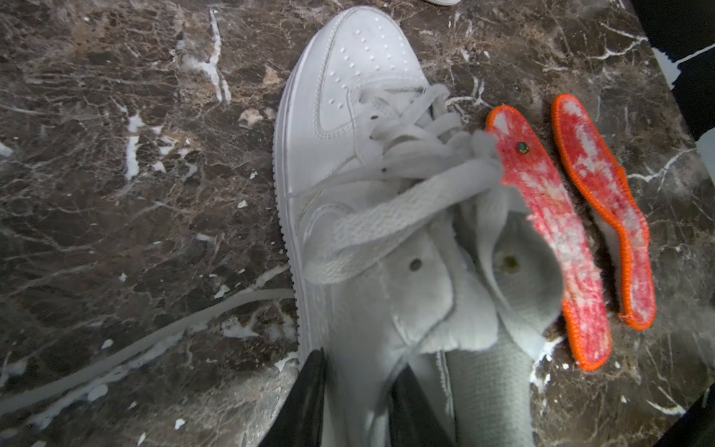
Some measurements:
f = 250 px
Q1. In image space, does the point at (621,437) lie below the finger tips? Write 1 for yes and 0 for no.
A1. 1.

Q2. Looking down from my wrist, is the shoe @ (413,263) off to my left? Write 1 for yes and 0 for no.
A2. 0

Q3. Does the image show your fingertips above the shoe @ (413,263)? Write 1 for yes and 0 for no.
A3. 0.

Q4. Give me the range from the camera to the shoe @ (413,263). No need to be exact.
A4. The camera is separated from the shoe @ (413,263) by 3 in.

